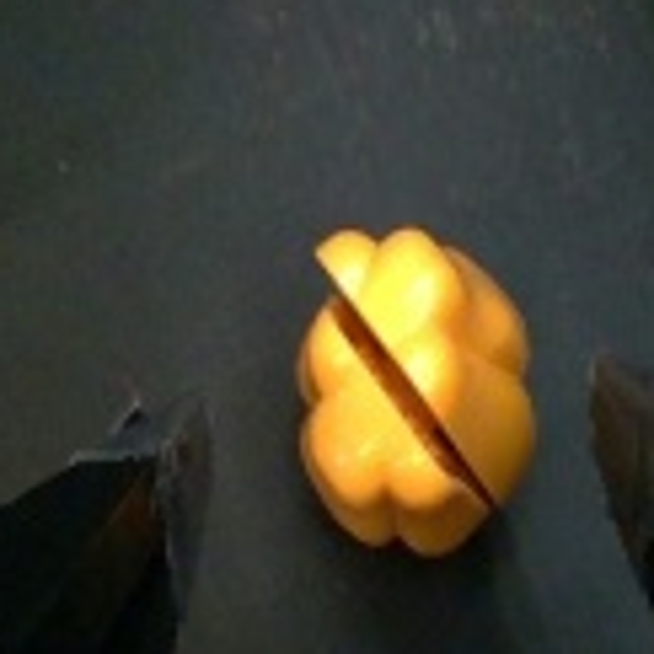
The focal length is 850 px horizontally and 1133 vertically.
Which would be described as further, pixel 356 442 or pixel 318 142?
pixel 318 142

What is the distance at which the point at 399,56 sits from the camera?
0.646ft

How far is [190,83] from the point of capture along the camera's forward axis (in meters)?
0.198

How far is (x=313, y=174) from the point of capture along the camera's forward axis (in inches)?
7.62

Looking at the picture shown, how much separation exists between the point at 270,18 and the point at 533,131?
0.213 feet

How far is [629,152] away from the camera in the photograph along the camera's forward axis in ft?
0.624

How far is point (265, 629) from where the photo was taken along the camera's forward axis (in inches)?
7.05

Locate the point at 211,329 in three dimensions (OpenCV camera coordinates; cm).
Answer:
(-2.6, 0.0, 18.9)

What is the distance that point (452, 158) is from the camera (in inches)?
7.57

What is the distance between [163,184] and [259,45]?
0.110 ft

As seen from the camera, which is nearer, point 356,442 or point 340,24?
point 356,442

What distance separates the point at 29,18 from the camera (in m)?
0.203

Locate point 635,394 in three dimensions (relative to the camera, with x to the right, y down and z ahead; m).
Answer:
(0.047, 0.008, 0.126)

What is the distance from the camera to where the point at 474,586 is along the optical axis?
17.9 cm

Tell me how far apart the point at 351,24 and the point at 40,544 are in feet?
0.432

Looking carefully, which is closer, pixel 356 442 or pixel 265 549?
pixel 356 442

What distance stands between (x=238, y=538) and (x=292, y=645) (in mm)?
20

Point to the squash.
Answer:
[420,394]
